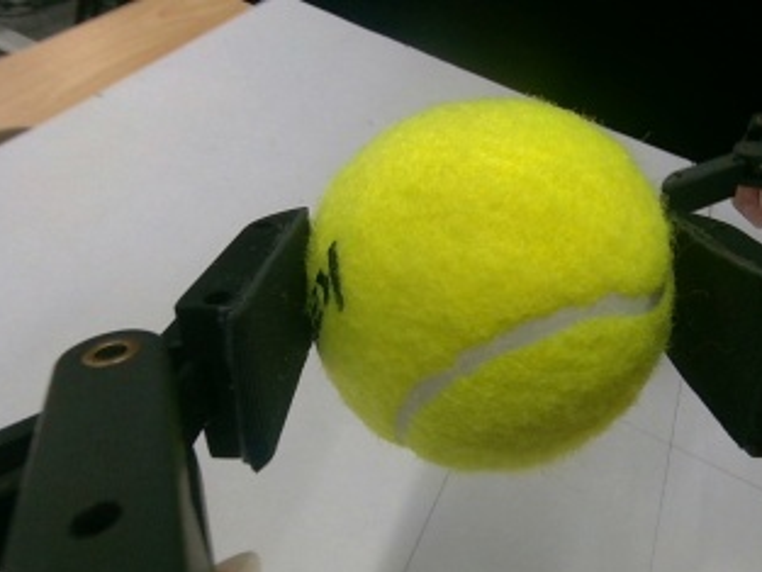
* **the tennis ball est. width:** 64 mm
